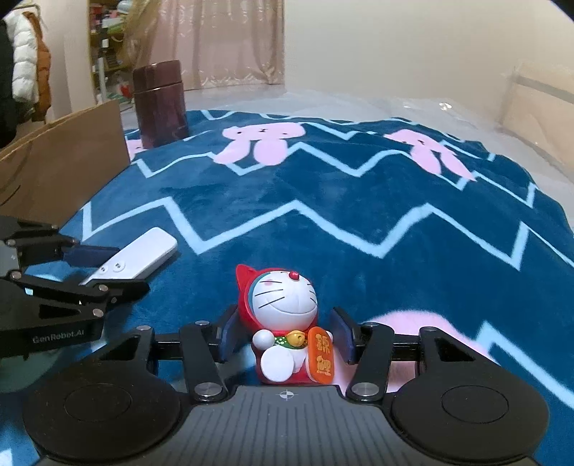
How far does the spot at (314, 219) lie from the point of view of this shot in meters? Approx. 0.255 m.
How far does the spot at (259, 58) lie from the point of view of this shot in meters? Approx. 1.613 m.
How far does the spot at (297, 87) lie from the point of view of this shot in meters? Approx. 1.124 m.
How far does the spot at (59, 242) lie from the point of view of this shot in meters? Approx. 0.152 m.
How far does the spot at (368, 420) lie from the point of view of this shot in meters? Approx. 0.046 m.
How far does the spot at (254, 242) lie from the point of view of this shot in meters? Approx. 0.231 m.
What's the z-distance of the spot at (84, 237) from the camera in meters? Approx. 0.243 m.
